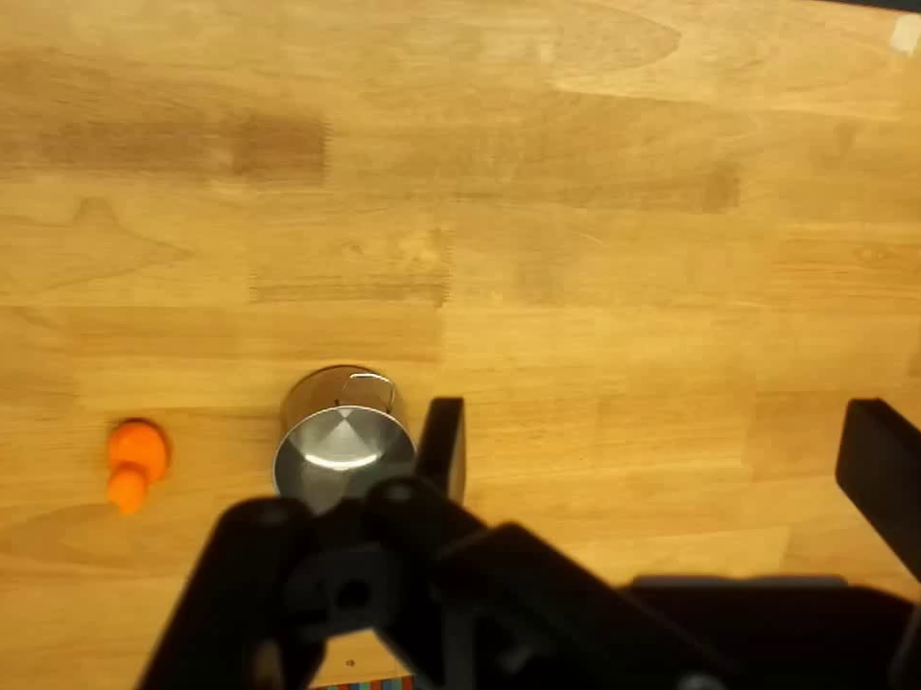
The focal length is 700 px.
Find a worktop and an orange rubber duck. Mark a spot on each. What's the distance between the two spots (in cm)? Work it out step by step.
Worktop: at (594, 316), depth: about 53.6 cm
Orange rubber duck: at (137, 454), depth: about 46.8 cm
Difference in the image plane: about 32.5 cm
Depth difference = 53.6 - 46.8 = 6.8 cm
Distance = sqrt(difference in the image plane^2 + depth difference^2) = sqrt(32.5^2 + 6.8^2) = 33.2 cm
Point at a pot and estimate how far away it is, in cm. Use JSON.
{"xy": [341, 444], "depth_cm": 51.7}
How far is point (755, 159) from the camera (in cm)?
51.0
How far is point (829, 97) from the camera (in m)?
0.503
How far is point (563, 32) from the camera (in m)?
0.443
